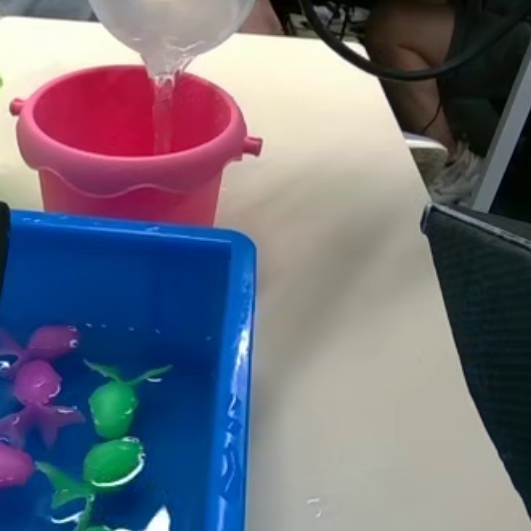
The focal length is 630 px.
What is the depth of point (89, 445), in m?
0.245
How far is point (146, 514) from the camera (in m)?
0.225
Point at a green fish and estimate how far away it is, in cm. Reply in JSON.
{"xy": [114, 400], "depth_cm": 24.6}
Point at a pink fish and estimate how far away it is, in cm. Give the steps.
Position in the image: (36, 387)
Edge pixels: (15, 382), (60, 382)
Span in the image = 60 - 15 = 45 px
True span ~ 1.8 cm
Depth = focal length * true span / span in the image = 630 * 1.8 / 45 = 25.2 cm
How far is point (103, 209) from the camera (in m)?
0.295
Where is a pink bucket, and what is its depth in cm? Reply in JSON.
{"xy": [85, 125], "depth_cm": 36.6}
